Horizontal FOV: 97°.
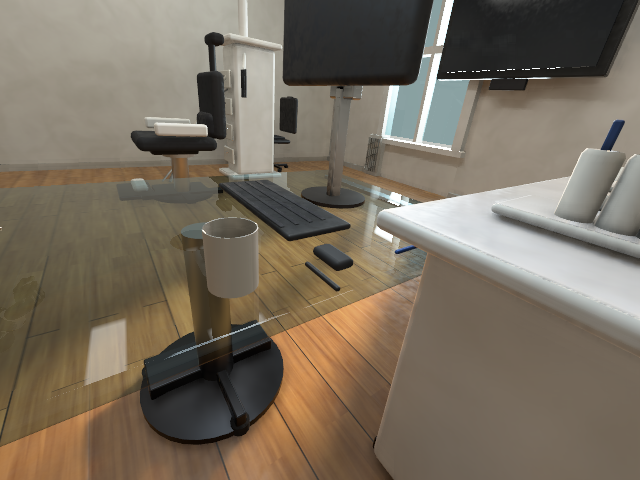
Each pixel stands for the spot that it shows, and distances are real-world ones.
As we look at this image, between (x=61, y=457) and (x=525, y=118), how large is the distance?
472.4 centimetres

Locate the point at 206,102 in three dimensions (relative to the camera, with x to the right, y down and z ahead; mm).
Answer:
(-1272, -1541, 3184)

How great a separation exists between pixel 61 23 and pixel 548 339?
5.519 meters

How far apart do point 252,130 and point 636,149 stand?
14.431 feet

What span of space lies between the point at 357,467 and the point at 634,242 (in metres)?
1.003

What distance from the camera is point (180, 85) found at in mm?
4480

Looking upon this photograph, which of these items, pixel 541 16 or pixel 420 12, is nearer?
pixel 420 12

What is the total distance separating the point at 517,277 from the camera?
44.8 cm

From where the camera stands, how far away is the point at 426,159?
4.627m

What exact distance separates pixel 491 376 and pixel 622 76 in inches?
151.89

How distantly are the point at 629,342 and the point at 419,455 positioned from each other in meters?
0.676

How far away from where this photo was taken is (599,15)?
2628mm

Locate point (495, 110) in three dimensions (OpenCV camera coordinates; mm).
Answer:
(2283, -1685, 3697)

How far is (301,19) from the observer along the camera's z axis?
107.3cm

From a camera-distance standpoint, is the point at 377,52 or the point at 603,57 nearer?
the point at 377,52

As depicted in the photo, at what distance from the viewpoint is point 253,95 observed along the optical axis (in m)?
4.028

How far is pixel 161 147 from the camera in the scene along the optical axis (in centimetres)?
286.9

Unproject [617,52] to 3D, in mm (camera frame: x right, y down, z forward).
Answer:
(2775, -1749, 2650)

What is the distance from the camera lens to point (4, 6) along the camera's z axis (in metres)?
3.239

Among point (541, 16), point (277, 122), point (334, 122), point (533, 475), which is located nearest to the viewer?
point (533, 475)

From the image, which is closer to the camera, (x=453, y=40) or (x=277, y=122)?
(x=453, y=40)

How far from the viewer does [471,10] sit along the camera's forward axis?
3.469 m

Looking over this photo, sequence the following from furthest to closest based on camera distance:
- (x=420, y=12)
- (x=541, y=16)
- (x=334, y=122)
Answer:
(x=541, y=16), (x=334, y=122), (x=420, y=12)
